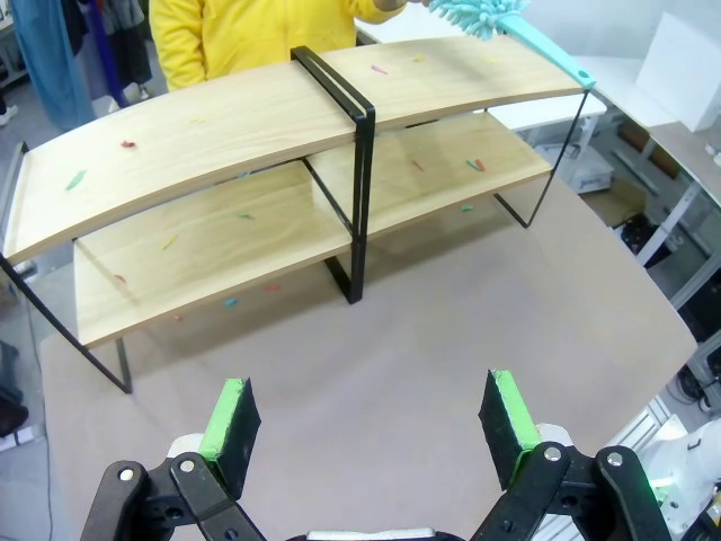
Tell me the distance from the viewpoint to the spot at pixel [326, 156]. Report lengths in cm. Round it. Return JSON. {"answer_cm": 65}
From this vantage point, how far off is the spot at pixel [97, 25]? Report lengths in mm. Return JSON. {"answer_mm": 1752}
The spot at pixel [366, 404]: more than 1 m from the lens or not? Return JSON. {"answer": false}
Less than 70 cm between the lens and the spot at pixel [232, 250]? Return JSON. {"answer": true}
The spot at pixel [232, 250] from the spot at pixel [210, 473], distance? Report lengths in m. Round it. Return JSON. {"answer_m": 0.48}
